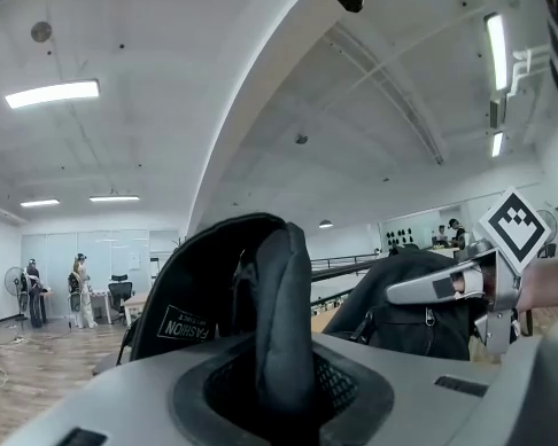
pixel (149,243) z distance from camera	464.1 centimeters
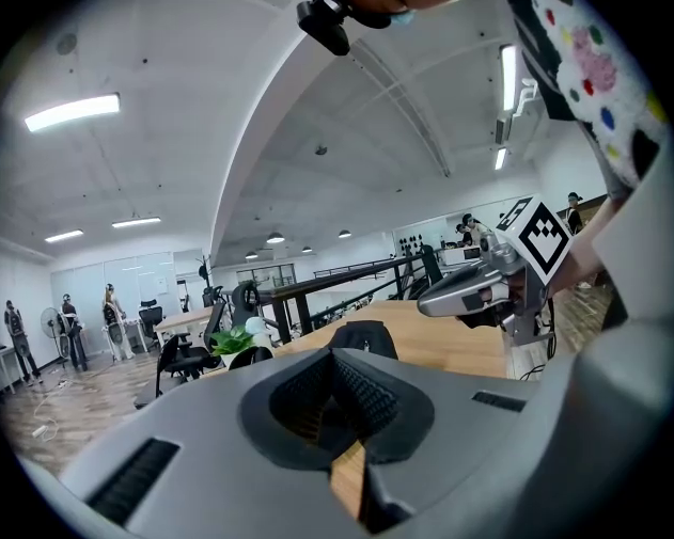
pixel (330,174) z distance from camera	437.3 centimeters
